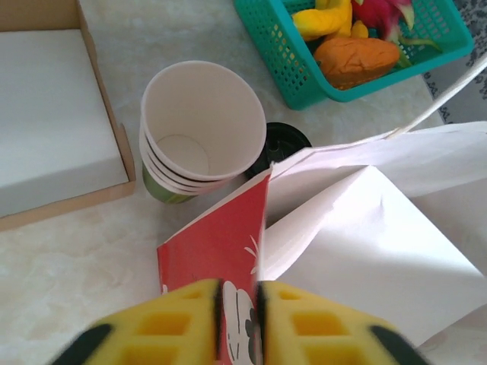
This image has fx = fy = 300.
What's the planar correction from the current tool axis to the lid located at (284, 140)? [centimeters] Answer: Right: 5.7cm, then down: 4.5cm.
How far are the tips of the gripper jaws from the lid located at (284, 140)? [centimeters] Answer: 31.1cm.
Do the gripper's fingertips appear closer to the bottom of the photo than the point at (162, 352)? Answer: No.
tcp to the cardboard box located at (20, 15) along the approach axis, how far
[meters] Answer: 0.279m.
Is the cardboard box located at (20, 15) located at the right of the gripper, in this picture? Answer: No.
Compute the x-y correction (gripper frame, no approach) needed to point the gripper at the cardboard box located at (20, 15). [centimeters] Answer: Left: 22.6cm, then up: 9.5cm.
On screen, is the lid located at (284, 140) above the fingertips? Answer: Yes.
